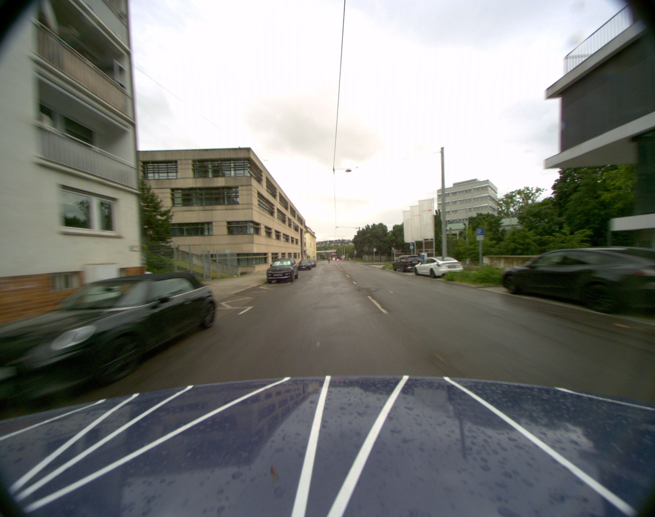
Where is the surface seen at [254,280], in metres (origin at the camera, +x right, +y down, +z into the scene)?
(-6.26, 1.60, 19.38)

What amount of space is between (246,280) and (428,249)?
191 ft

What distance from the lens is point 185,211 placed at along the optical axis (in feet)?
98.0

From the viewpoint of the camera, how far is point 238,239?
29950 mm

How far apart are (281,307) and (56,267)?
6475 millimetres

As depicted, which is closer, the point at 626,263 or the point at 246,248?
the point at 626,263

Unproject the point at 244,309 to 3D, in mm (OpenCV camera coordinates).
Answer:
(-3108, 1793, 8503)

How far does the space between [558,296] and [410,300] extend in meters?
4.15

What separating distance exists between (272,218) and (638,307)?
39090 millimetres

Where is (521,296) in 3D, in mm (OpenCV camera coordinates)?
(6910, 1254, 8224)

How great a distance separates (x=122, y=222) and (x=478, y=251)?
123 ft

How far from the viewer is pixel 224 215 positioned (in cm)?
2979

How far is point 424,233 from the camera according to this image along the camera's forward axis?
86.3 ft

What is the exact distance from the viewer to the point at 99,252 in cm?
777

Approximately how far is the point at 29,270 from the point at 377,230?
235 ft

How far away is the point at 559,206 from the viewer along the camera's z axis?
5180 centimetres

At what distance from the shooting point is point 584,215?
38.1 meters

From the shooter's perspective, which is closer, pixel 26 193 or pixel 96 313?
pixel 96 313

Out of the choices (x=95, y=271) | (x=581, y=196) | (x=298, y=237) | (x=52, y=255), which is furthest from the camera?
(x=298, y=237)

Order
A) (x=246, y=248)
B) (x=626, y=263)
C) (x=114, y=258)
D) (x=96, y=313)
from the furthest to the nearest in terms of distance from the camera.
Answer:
(x=246, y=248), (x=114, y=258), (x=626, y=263), (x=96, y=313)

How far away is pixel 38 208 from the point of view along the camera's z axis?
616 cm

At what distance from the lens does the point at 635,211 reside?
29.5 ft

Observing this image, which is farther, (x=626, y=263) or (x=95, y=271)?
(x=95, y=271)
